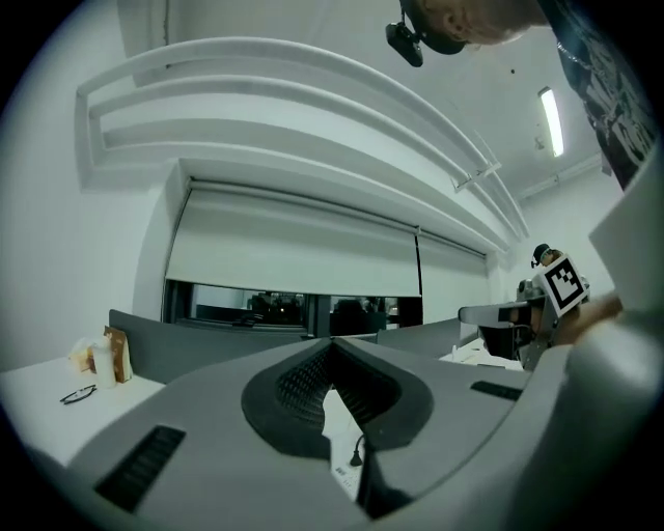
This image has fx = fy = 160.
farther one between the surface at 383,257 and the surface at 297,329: The surface at 383,257
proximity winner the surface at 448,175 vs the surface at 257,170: The surface at 257,170
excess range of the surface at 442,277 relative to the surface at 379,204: 0.313 meters
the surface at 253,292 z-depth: 0.889 meters
